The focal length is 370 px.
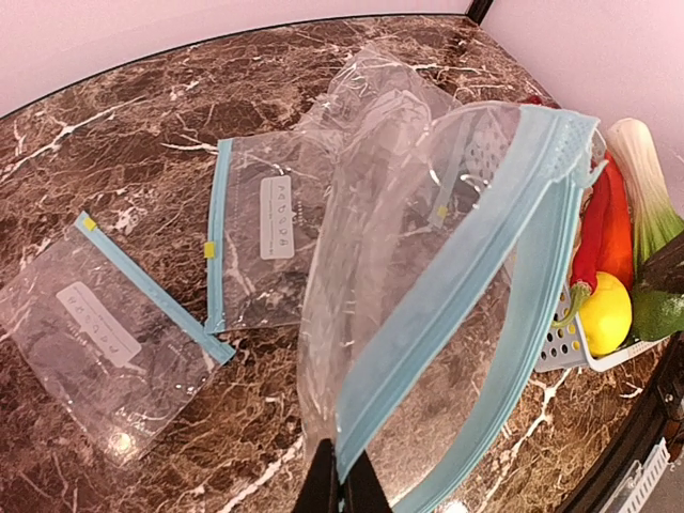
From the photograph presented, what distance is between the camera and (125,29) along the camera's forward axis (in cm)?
36.2

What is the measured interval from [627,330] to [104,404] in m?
0.448

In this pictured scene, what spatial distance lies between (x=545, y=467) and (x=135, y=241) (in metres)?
0.449

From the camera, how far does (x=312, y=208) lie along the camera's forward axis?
0.337 metres

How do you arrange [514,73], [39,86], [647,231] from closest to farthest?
[647,231] < [39,86] < [514,73]

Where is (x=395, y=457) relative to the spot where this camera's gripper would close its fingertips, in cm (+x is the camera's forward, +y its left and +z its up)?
(17.4, -4.9, -10.9)

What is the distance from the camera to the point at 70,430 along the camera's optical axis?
221 mm

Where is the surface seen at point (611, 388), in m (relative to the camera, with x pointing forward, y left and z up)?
(0.330, -0.333, -0.156)

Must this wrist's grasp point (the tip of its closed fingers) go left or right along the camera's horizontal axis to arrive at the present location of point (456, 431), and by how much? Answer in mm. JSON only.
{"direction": "right", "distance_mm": 106}

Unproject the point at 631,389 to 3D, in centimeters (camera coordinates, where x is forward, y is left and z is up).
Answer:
(33.4, -37.6, -16.6)

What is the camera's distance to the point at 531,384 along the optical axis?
31.6 cm

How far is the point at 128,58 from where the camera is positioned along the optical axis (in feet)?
1.322

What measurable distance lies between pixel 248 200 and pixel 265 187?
21 millimetres

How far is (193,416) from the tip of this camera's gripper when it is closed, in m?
0.204

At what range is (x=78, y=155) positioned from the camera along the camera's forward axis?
321mm

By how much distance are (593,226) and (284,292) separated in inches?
11.46

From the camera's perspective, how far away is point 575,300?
0.250 meters

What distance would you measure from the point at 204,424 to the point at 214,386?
3.2 centimetres

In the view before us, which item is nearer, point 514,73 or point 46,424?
point 46,424

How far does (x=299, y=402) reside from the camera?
0.273 metres

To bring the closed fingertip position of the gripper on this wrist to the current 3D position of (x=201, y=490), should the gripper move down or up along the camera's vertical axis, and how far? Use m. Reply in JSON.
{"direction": "down", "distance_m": 0.122}

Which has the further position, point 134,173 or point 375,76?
point 375,76

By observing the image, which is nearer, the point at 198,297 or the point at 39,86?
the point at 198,297

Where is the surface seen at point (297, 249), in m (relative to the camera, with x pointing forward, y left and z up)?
(0.320, 0.031, 0.007)

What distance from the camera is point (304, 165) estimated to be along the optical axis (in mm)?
353

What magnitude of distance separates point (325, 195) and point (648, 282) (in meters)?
0.328

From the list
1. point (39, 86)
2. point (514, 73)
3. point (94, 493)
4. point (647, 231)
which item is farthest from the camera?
point (514, 73)
